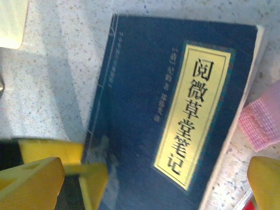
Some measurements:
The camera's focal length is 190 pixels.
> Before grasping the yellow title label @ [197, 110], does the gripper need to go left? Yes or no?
No
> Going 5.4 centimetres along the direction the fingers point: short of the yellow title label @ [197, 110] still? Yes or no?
No
